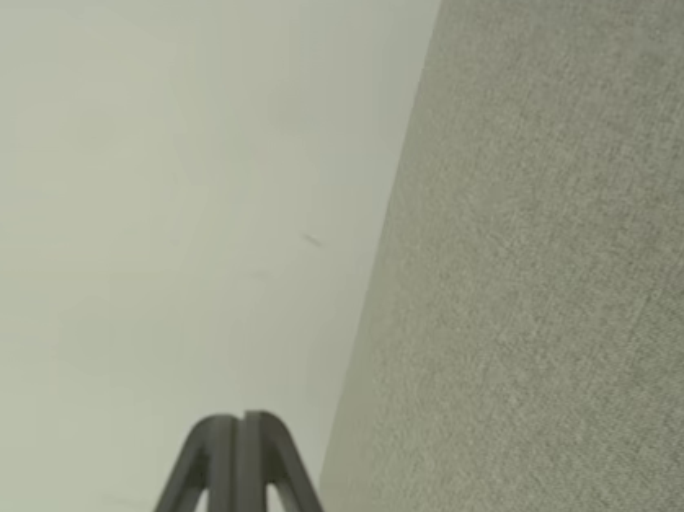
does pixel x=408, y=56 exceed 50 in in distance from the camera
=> no
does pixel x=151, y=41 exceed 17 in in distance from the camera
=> yes
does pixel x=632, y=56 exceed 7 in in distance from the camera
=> yes
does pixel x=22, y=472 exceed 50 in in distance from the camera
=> no
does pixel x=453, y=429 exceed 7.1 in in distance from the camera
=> yes
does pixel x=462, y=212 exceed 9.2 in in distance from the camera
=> yes
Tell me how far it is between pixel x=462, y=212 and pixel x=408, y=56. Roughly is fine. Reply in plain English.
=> approx 11 in
